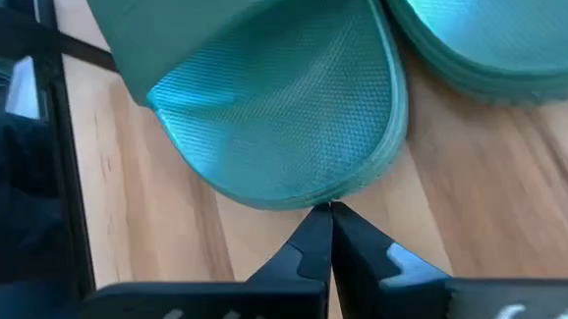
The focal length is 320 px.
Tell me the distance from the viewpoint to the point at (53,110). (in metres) The point at (53,110) sits about 0.21 metres away.
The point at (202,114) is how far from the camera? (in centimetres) The depth is 13 centimetres.
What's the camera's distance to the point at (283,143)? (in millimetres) 118 millimetres or so.
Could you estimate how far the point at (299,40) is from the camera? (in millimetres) The point at (299,40) sits about 119 millimetres away.
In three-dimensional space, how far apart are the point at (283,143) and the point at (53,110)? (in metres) Estimated: 0.17 metres.
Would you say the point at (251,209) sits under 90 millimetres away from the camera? No.
